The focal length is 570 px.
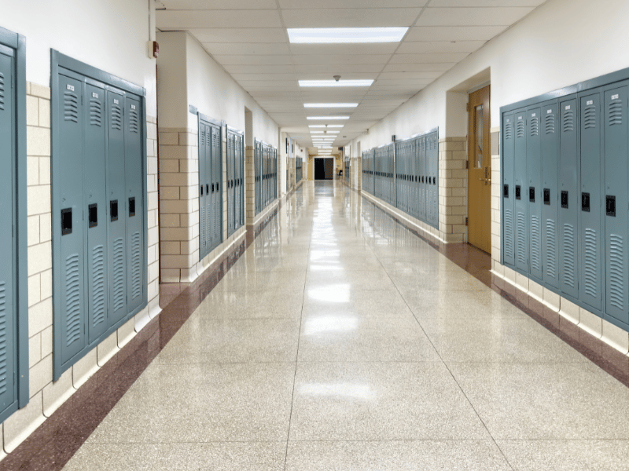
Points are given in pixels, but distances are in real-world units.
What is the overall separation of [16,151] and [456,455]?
2.29 m

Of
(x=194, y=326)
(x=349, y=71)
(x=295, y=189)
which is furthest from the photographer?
(x=295, y=189)

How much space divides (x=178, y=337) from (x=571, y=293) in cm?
305

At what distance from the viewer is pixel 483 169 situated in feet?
27.0

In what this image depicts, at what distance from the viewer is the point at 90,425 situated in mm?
2709

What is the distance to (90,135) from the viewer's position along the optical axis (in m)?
3.33

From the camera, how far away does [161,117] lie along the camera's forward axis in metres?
6.12

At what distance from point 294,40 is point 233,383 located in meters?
4.44

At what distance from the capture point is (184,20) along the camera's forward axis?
5.56 metres

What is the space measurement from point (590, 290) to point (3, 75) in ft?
12.9

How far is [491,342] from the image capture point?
3960 mm

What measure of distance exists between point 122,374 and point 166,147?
10.7 ft

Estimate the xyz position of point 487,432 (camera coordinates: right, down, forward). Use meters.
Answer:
(0.79, 0.90, 2.59)

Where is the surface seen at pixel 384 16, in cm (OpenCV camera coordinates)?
(68, -210, 548)

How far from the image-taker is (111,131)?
12.0 feet

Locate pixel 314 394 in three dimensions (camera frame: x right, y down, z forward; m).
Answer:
(0.00, 0.85, 3.06)

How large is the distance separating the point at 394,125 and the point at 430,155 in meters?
4.62

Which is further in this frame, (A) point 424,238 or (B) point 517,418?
(A) point 424,238

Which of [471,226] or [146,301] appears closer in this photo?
[146,301]

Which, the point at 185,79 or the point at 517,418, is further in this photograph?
the point at 185,79

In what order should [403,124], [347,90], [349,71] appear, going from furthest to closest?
[403,124]
[347,90]
[349,71]

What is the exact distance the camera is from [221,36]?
6.21 metres

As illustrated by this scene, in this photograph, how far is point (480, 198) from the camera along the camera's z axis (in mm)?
8451
